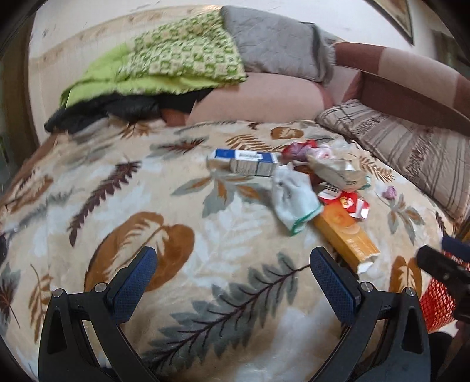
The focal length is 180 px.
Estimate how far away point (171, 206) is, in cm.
24.7
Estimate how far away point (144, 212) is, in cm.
22.9
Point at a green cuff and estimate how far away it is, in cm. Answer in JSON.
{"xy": [296, 226], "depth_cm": 21.3}
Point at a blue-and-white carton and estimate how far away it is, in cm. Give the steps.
Pixel: (245, 162)
Endpoints: (242, 175), (244, 150)
Size in pixels = √((244 - 242)² + (175 - 150)²) = 25 px
True size ≈ 4.7 cm
Distance from the camera = focal length × true size / size in pixels = 180 × 4.7 / 25 = 33.8 cm
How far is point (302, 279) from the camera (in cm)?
16.8
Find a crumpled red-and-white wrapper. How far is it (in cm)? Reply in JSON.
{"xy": [349, 204], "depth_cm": 24.6}
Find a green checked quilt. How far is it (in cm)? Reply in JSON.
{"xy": [182, 59], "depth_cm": 47.2}
